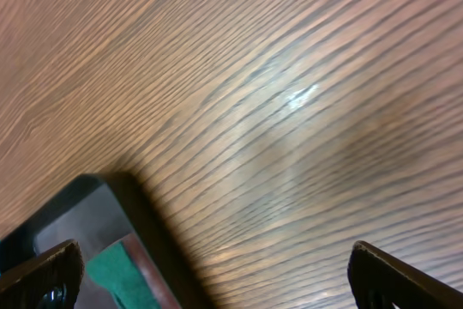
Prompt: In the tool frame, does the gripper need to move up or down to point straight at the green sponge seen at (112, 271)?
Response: Down

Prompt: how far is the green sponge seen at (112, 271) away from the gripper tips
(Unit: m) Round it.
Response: About 0.19 m

